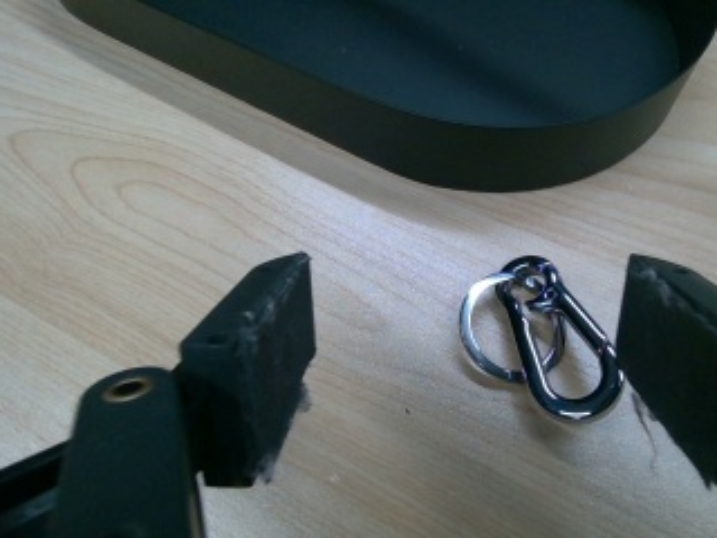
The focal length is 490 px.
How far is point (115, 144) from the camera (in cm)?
17.1
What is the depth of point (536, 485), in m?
0.117
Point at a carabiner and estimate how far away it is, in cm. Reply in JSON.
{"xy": [554, 301], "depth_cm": 13.6}
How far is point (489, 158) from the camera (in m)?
0.144
